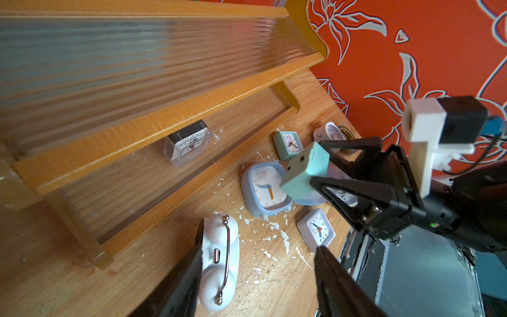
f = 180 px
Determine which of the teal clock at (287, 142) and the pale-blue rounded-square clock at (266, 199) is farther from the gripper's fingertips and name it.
the teal clock
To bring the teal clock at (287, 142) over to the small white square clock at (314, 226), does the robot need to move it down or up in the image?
down
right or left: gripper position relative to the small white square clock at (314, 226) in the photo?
left
